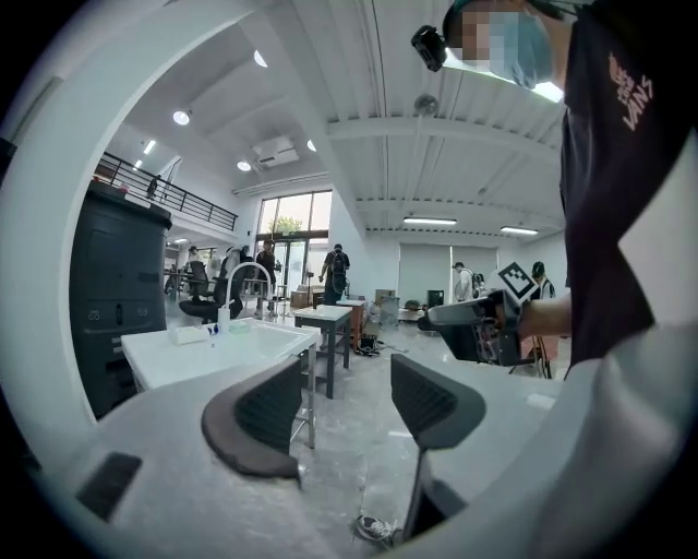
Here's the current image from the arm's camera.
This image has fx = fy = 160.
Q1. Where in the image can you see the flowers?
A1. I can't tell, because I don't see any flowers.

